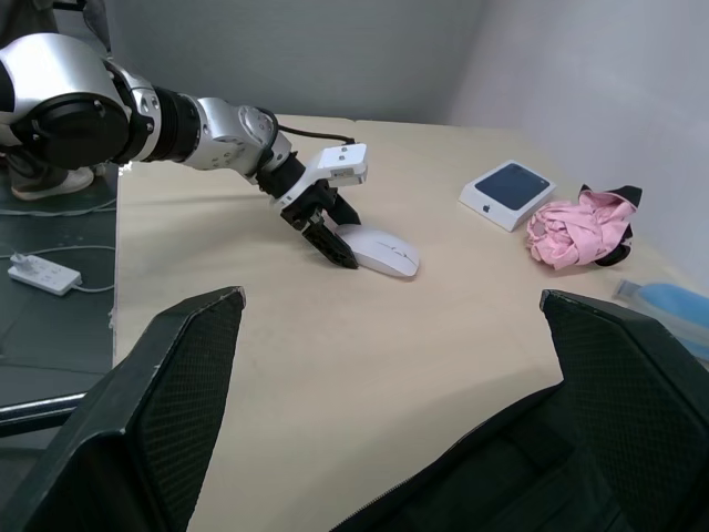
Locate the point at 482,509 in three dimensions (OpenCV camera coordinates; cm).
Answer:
(8.2, 15.7, 27.6)

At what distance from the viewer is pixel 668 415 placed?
62 mm

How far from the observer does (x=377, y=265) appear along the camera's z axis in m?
0.488

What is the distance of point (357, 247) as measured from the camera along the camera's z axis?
496mm

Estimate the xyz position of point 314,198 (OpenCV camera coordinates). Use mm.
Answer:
(-42, -67, 450)

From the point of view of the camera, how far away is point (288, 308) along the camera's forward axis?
40.5 centimetres

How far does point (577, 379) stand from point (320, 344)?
0.309 metres

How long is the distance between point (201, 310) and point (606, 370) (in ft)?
0.243

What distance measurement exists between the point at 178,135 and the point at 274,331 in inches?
7.08

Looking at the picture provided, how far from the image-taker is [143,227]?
428 mm

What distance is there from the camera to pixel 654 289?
527 mm

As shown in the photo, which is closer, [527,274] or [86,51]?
[86,51]

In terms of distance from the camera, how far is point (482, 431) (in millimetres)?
318

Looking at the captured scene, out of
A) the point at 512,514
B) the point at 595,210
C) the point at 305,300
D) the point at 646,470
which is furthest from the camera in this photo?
the point at 595,210

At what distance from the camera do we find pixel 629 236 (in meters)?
0.618

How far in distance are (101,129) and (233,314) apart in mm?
250

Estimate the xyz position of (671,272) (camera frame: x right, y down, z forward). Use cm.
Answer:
(49.8, 1.3, 67.4)

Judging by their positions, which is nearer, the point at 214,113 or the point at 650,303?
the point at 214,113

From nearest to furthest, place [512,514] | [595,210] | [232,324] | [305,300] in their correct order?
1. [232,324]
2. [512,514]
3. [305,300]
4. [595,210]

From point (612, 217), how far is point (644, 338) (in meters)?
0.604

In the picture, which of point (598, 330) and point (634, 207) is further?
point (634, 207)

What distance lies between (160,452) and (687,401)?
0.246ft

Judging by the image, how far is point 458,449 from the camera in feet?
0.993
